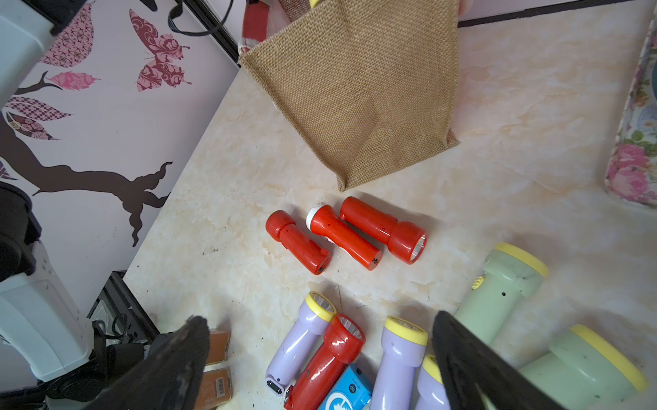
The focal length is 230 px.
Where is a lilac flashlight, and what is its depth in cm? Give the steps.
Pixel: (318, 311)
Opposite edges: (286, 336), (309, 351)
Apparent size = √((309 - 286)² + (351 - 336)²) = 27 px
Actual size ≈ 3.6 cm
Distance from the camera = focal length · actual size / apparent size = 230 · 3.6 / 27 = 30.7 cm
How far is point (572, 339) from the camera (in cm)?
19.3
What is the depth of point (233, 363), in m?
0.37
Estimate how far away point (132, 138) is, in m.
0.63
